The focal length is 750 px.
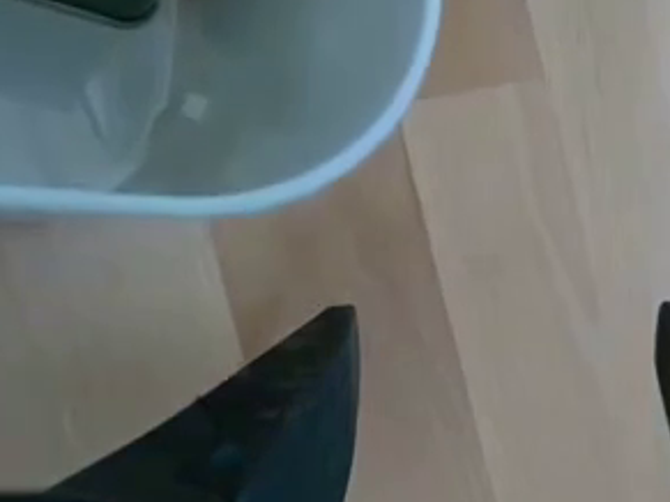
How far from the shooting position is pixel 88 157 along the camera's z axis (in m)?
0.133

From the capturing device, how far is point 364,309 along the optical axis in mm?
158

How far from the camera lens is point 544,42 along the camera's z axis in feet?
0.614

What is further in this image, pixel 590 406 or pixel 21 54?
pixel 590 406

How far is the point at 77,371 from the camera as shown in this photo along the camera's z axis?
13.2cm

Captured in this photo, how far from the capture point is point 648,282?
0.644ft

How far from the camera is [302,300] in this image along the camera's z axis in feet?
0.498

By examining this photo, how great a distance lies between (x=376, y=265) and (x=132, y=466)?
9.9cm

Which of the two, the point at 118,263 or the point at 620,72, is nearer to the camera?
the point at 118,263

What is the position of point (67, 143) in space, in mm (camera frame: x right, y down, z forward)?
(-45, -18, 132)

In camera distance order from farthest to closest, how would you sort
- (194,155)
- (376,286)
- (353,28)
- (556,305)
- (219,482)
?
(556,305)
(376,286)
(194,155)
(353,28)
(219,482)

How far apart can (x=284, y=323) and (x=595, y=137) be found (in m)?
0.100

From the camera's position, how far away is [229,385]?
81 millimetres

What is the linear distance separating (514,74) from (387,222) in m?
0.054

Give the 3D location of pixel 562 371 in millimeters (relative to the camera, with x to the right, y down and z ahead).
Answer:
(56, 30, 180)

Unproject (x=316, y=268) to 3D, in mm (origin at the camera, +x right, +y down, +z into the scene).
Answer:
(-3, 3, 154)

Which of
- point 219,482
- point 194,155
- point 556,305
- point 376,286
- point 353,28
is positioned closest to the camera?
point 219,482

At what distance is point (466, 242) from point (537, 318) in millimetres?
27

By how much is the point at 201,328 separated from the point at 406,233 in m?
0.049

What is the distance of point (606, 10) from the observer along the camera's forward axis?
19.9cm

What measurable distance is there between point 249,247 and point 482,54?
7.6 cm

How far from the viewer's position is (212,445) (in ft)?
0.223

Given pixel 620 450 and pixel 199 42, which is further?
pixel 620 450
